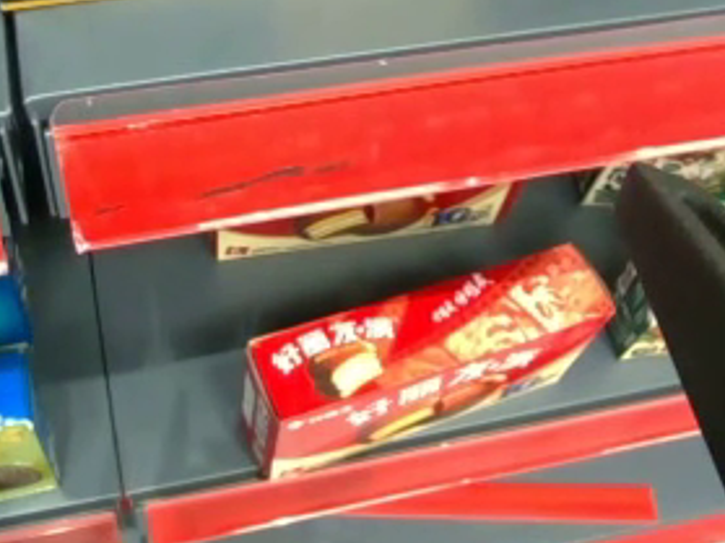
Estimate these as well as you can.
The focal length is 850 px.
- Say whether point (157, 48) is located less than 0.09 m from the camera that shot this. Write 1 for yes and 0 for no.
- 0
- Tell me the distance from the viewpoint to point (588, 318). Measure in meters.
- 0.533 m.
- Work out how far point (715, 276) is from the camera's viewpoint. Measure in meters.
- 0.102 m.
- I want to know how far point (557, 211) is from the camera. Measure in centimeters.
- 68.2 cm.
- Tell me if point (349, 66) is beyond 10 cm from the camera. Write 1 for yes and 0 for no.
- 1
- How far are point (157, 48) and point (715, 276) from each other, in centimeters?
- 16.1 cm.
